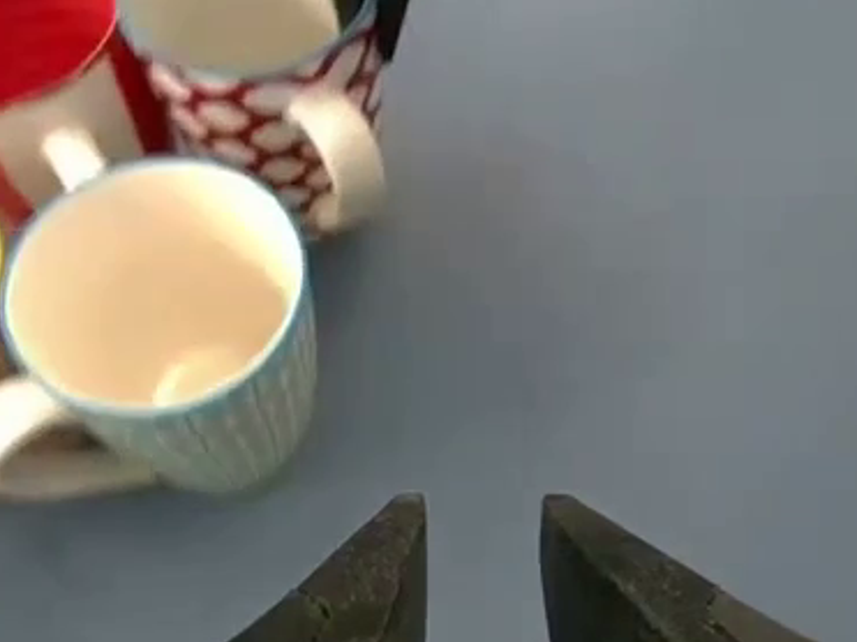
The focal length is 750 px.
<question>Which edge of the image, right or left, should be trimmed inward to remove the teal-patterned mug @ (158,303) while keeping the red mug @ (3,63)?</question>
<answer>right</answer>
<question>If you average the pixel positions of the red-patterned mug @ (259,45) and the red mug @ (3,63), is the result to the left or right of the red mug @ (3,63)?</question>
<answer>right</answer>
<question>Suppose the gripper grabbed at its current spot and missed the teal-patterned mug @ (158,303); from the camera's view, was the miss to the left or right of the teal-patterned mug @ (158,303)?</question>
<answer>right</answer>
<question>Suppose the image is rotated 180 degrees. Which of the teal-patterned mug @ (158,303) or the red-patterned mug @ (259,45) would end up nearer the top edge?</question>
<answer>the teal-patterned mug</answer>
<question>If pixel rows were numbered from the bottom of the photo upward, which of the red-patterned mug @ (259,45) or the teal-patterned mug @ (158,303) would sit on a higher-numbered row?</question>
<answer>the red-patterned mug</answer>
